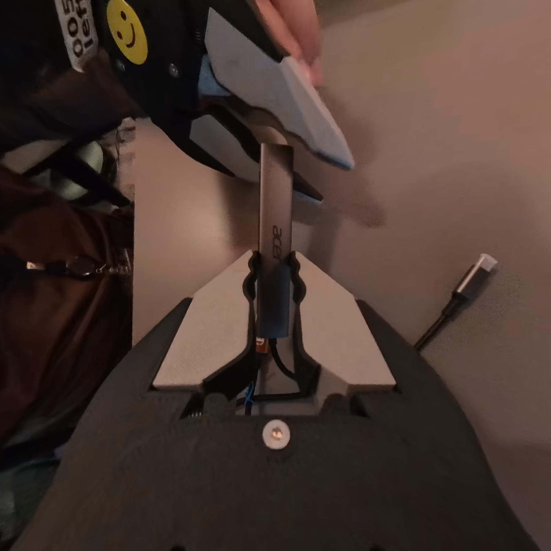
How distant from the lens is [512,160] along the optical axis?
16.1 centimetres

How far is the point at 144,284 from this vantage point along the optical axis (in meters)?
0.219

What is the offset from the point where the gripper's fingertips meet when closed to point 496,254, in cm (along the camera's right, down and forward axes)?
(15.0, 0.1, 0.3)

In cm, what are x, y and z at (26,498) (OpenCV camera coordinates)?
(-32.4, 29.1, 30.1)

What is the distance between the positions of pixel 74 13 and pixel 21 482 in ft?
1.666

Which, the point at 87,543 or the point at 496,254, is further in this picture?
the point at 496,254

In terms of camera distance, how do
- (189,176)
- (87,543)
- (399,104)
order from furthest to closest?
(189,176) → (399,104) → (87,543)

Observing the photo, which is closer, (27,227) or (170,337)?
(170,337)

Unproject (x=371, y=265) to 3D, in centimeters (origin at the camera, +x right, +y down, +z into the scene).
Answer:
(7.2, -0.8, 17.4)

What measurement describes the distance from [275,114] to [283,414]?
198 millimetres

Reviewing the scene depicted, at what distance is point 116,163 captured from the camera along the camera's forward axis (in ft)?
4.200

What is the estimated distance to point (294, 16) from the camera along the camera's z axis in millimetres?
126

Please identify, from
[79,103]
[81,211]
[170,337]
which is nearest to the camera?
[170,337]

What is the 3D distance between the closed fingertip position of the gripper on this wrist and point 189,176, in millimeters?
137

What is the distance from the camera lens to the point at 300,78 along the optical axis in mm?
116

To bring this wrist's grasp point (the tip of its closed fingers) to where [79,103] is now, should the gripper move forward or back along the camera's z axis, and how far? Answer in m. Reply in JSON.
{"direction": "forward", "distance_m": 0.097}

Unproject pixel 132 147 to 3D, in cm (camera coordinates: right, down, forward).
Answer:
(-76.7, -68.8, 123.8)

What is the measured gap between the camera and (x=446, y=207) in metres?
0.167

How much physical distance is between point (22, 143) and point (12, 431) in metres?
0.350

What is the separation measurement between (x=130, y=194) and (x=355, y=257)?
1.384 metres

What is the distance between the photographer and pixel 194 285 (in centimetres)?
20.6

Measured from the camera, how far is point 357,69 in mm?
199

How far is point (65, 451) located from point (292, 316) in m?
0.145

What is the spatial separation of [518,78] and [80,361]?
0.511 metres

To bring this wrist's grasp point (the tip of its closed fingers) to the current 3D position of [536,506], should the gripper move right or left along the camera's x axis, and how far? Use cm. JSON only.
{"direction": "right", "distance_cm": 15.1}

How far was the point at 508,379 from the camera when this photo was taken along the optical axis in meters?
0.145

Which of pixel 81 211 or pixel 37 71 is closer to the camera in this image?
pixel 37 71
